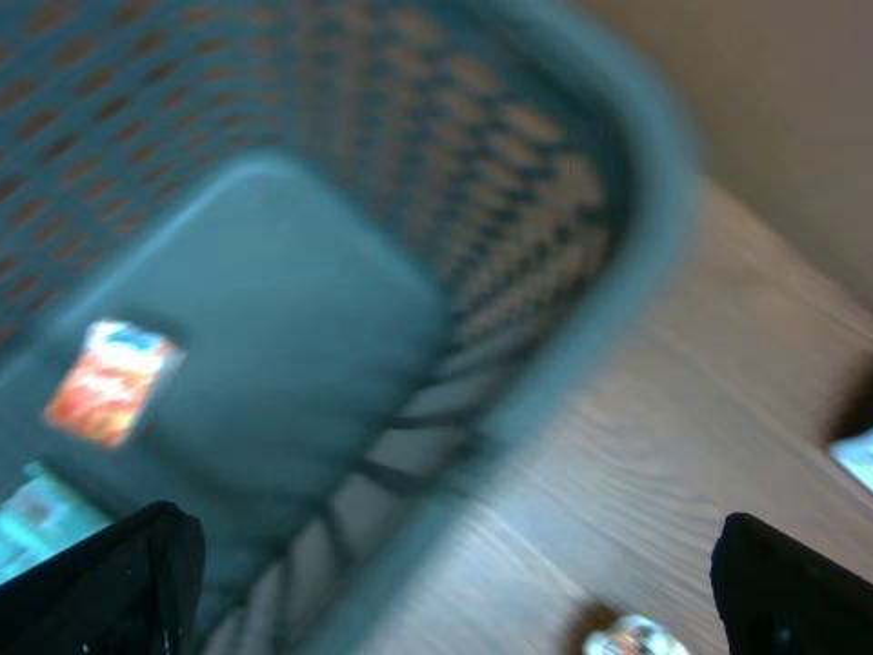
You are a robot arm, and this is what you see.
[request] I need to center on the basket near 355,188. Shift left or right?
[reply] Left
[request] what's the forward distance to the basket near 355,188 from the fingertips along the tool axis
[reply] About 36.4 centimeters
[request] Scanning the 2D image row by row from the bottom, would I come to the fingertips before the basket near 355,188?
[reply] Yes
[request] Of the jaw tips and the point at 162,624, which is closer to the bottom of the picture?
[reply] The point at 162,624
